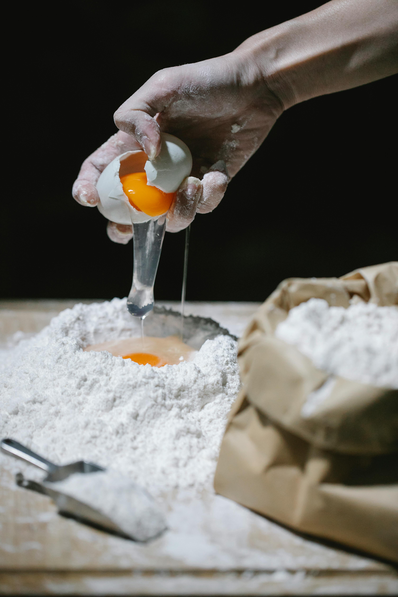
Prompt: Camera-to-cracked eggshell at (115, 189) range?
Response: About 0.40 m

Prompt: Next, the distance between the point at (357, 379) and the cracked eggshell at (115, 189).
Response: About 0.19 m

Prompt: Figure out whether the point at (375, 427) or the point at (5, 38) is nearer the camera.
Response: The point at (375, 427)

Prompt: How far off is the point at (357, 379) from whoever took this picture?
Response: About 0.28 m

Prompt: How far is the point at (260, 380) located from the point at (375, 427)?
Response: About 0.05 m

